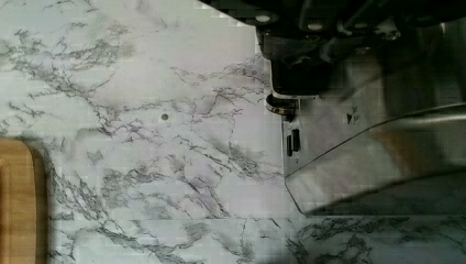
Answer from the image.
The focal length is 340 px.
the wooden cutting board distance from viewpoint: 24.3 cm
